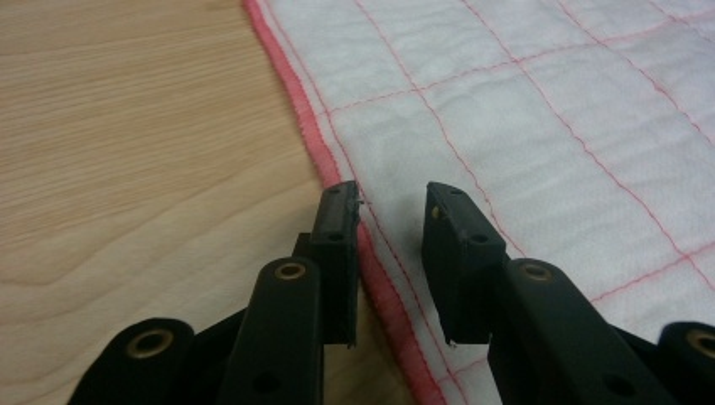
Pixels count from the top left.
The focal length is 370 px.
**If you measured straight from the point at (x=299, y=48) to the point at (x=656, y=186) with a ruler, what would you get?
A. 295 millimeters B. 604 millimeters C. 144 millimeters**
C

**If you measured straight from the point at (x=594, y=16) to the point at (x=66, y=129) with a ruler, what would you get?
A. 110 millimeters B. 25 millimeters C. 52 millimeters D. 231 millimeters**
D

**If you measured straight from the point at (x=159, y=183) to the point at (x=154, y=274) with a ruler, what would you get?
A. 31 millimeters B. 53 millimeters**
A

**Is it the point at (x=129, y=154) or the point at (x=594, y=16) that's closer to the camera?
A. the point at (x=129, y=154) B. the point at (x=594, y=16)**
A

